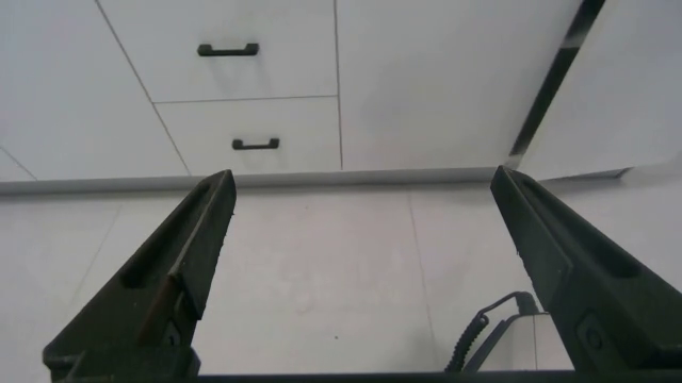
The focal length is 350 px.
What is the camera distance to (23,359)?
67.4 centimetres

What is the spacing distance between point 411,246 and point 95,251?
766 mm

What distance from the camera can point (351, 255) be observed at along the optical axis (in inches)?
32.02

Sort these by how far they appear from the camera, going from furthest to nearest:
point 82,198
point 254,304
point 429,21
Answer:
point 82,198, point 254,304, point 429,21

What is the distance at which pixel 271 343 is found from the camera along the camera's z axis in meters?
0.690

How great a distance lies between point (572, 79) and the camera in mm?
659

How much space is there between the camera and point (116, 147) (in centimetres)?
76.4

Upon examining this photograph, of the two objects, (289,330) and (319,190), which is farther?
(319,190)

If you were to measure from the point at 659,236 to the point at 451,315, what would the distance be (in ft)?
1.953

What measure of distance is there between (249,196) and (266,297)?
296mm

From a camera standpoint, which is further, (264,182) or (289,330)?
(264,182)

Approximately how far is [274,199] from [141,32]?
48.1 centimetres

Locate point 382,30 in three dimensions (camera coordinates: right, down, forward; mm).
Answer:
(71, -277, 574)

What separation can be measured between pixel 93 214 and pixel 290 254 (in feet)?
1.795

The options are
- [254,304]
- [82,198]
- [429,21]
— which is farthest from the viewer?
[82,198]

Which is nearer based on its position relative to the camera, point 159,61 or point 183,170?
point 159,61

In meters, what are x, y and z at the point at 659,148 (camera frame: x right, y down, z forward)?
(0.765, -0.114, 0.811)

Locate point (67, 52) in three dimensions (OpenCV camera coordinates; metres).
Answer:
(-0.474, -0.250, 0.592)

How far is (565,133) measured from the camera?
77.1 cm

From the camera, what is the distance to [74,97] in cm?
66.3

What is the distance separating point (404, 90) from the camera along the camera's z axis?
670 millimetres

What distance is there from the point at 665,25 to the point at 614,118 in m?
0.205

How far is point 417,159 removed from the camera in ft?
2.673
